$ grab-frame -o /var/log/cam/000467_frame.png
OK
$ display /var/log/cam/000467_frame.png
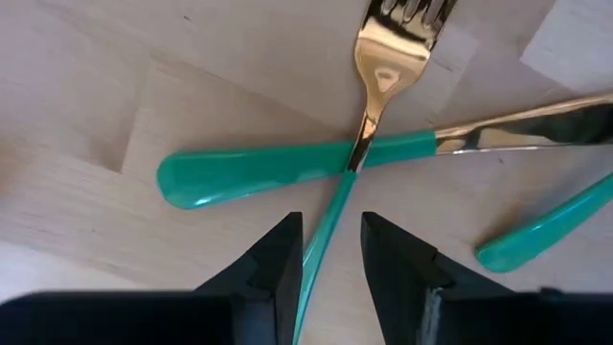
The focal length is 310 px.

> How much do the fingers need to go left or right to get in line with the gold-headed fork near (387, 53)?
Right by 1.8 cm.
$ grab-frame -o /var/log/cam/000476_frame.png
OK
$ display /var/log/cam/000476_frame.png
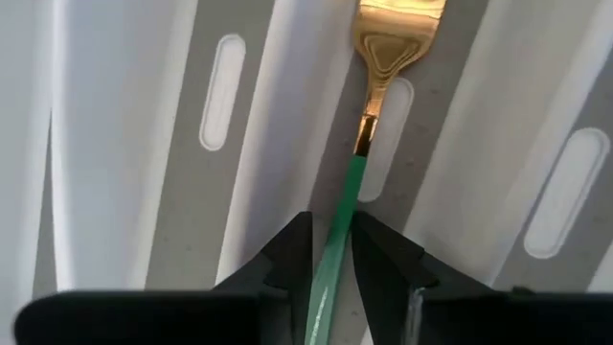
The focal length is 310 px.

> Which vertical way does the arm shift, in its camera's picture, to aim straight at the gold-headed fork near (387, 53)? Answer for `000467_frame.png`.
Up.
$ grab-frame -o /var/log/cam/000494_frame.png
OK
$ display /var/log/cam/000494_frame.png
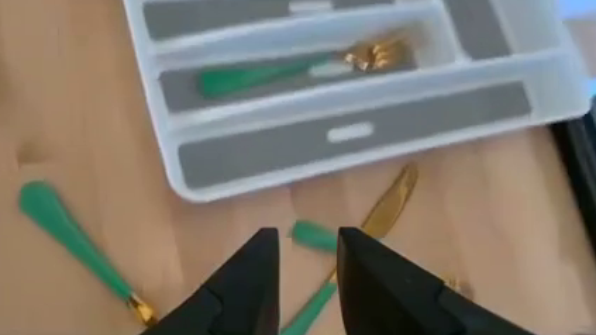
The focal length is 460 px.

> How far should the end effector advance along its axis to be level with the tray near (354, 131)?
About 27.6 cm.
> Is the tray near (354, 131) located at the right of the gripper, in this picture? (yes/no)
Yes.
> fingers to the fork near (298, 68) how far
About 29.2 cm.
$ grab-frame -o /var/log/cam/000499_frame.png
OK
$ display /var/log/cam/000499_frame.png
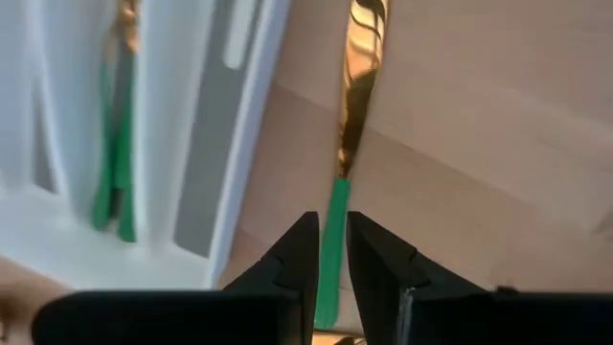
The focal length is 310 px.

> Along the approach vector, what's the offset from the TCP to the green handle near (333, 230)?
About 6.9 cm.
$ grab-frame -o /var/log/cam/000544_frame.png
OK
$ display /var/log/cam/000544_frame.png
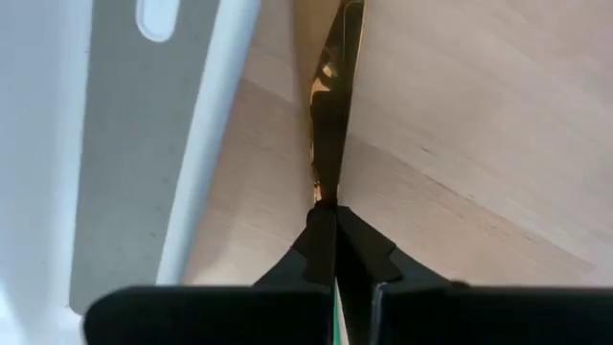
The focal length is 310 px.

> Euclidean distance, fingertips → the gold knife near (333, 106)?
About 4.1 cm.
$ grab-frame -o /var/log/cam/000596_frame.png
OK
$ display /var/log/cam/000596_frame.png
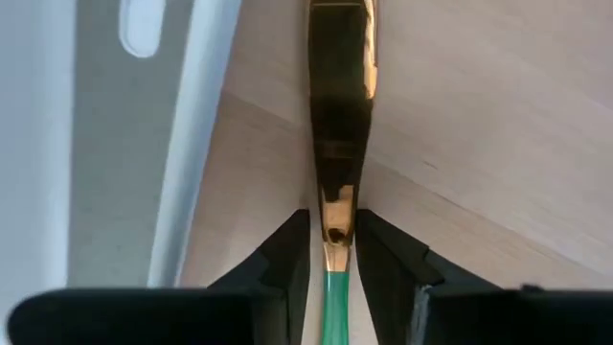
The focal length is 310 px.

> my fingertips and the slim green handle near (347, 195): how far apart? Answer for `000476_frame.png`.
About 1.5 cm.
